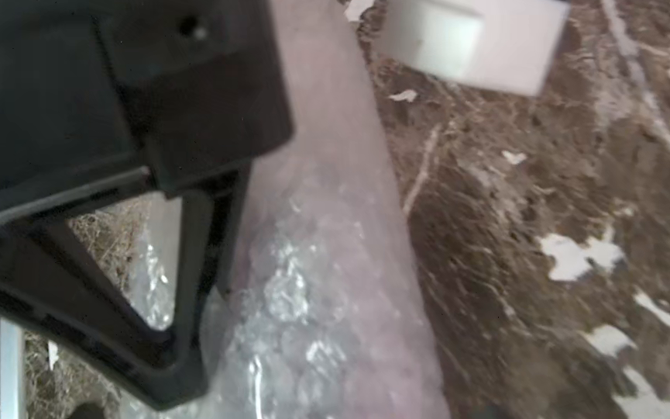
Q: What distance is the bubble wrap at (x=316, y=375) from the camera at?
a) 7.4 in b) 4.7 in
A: b) 4.7 in
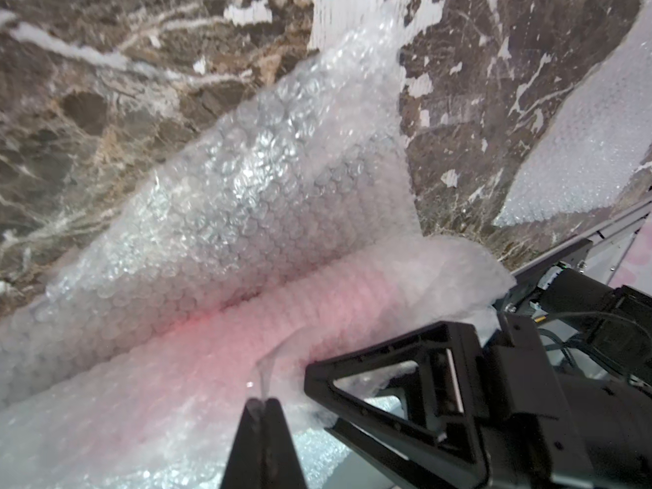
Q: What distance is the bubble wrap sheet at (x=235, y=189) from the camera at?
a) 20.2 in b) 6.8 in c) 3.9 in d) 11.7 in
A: b) 6.8 in
